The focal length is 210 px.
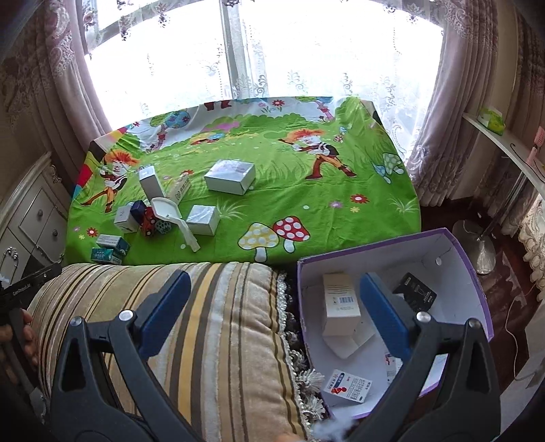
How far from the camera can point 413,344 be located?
0.176ft

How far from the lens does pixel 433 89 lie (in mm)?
641

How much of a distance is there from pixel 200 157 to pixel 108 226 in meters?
0.306

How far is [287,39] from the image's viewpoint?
0.593m

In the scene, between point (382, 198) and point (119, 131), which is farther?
point (119, 131)

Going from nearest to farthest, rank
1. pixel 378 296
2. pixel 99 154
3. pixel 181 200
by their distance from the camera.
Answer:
1. pixel 378 296
2. pixel 181 200
3. pixel 99 154

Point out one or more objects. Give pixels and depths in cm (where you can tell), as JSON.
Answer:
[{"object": "black carton", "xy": [417, 296], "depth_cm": 29.6}, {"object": "tan carton", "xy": [341, 303], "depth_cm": 28.3}, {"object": "purple box", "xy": [477, 282]}]

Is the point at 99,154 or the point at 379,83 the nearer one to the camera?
the point at 99,154

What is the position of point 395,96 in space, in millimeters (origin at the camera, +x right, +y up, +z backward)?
(539, 518, -731)

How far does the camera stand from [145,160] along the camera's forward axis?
0.573 metres

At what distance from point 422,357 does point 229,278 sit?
226mm

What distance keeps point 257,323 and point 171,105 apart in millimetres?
897

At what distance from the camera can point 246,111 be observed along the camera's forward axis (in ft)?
2.270

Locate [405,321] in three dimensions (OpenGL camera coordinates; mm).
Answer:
(51, -44, -63)

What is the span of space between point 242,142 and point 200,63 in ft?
1.466

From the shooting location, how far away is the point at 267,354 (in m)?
0.154

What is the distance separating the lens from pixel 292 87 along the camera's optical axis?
0.718 meters

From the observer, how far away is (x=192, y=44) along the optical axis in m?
0.565
